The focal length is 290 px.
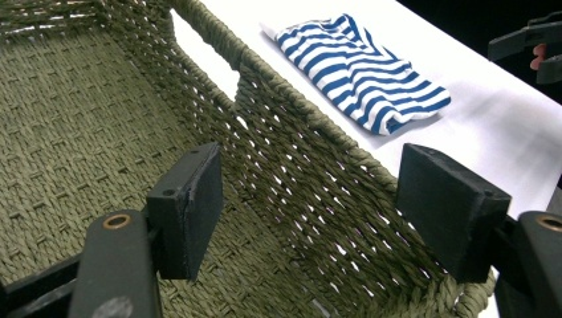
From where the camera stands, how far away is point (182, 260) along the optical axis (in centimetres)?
7.2

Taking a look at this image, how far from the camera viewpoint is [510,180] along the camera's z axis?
0.326 m

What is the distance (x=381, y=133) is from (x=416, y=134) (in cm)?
6.6

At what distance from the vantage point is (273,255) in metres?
0.205

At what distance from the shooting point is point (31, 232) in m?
0.177

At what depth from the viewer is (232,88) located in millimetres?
308

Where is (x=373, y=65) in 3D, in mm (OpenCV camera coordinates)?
(119, -119, 366)

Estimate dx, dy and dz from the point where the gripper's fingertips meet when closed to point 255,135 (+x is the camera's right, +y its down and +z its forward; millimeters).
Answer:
(-26, -21, 68)

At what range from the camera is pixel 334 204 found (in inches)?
5.87

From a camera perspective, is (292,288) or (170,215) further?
(292,288)

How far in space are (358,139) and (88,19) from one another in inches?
12.24

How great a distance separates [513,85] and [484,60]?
0.069 metres

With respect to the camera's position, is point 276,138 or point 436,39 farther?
point 436,39

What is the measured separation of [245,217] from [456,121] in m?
0.315

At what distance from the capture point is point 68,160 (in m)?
0.209

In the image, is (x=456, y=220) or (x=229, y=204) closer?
(x=456, y=220)

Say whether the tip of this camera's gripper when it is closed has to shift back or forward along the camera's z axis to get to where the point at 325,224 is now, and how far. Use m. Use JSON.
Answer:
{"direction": "forward", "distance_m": 0.051}

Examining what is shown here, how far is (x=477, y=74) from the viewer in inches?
18.56

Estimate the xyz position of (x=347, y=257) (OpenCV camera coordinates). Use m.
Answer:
(0.039, 0.056, 0.162)

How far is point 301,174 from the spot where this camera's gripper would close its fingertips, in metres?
0.048

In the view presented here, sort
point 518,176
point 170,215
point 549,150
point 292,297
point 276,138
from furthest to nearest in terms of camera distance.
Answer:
point 549,150
point 518,176
point 292,297
point 276,138
point 170,215

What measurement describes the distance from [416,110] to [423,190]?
0.273 meters

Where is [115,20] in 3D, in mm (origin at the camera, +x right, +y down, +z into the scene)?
(-159, -134, 277)

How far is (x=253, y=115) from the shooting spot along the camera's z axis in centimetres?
17.2

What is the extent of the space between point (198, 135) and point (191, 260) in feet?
0.592

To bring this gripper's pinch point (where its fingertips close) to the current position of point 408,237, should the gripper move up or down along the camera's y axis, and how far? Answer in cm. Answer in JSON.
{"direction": "down", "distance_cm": 2.4}

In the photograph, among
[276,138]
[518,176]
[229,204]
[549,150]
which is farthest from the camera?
[549,150]
